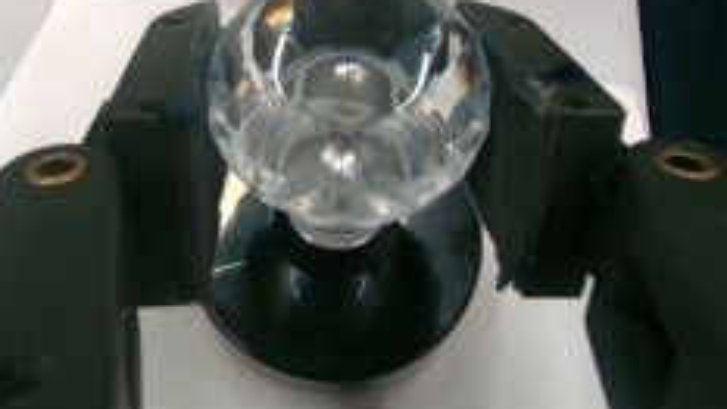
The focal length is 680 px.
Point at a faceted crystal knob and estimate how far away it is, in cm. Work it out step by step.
Pixel: (351, 82)
Edge pixels: (229, 164), (468, 30)
Size in pixels = √((468 − 229)² + (164 − 30)²) = 274 px
Actual size ≈ 3.4 cm
Depth = focal length × actual size ÷ size in pixels = 680 × 3.4 ÷ 274 = 8.4 cm
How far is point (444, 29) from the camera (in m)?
0.085
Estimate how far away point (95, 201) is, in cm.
7.1
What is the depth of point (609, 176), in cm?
7.6
